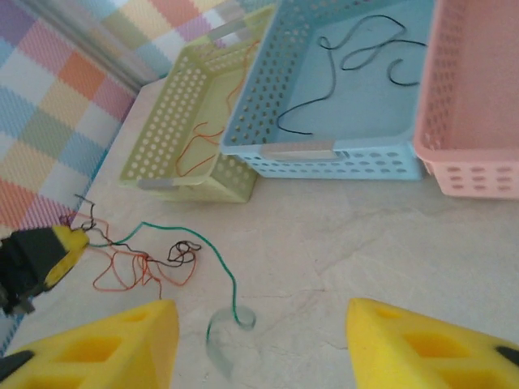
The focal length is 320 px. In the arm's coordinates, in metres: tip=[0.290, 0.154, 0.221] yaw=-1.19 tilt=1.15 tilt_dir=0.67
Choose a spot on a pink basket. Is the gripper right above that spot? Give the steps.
Pink basket: pixel (467, 125)
Going straight down, the gripper lands at: (410, 374)
Error right in the picture ≈ 0.105 m
Error up in the picture ≈ 0.196 m
Picture right, in the arm's axes = (cos(yaw), sin(yaw)) = (cos(-1.19), sin(-1.19)) = (0.372, -0.928)
Picture up, in the arm's axes = (-sin(yaw), cos(yaw)) = (0.928, 0.372)
Move = error right × picture right + error up × picture up = 0.105 × (0.372, -0.928) + 0.196 × (0.928, 0.372) = (0.221, -0.025) m
Goal = tip + move = (0.290, 0.154) + (0.221, -0.025) = (0.511, 0.129) m
Length of the move = √(0.221² + (-0.025)²) = 0.222 m
Lined up (within 0.02 m)? 0.222 ≥ 0.02, so no
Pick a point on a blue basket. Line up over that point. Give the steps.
Blue basket: pixel (362, 126)
Going straight down, the gripper lands at: (410, 374)
Error right in the picture ≈ 0.016 m (as if seen from straight overhead; perspective puts the point's pixel left of the landing spot)
Error up in the picture ≈ 0.248 m
Picture right, in the arm's axes = (cos(yaw), sin(yaw)) = (cos(-1.19), sin(-1.19)) = (0.372, -0.928)
Picture up, in the arm's axes = (-sin(yaw), cos(yaw)) = (0.928, 0.372)
Move = error right × picture right + error up × picture up = 0.016 × (0.372, -0.928) + 0.248 × (0.928, 0.372) = (0.236, 0.077) m
Goal = tip + move = (0.290, 0.154) + (0.236, 0.077) = (0.526, 0.231) m
Length of the move = √(0.236² + 0.077²) = 0.248 m
Lined up before moving (within 0.02 m)? 0.248 ≥ 0.02, so no
